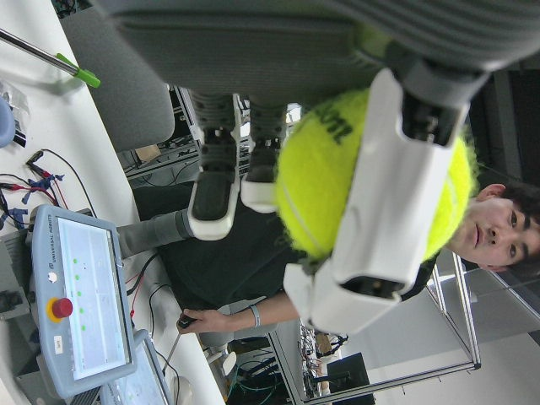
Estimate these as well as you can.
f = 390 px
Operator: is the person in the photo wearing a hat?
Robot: no, there's nothing on their head.
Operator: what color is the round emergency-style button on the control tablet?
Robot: red
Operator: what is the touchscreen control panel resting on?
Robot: a white table
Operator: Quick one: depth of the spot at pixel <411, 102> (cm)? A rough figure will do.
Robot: 8
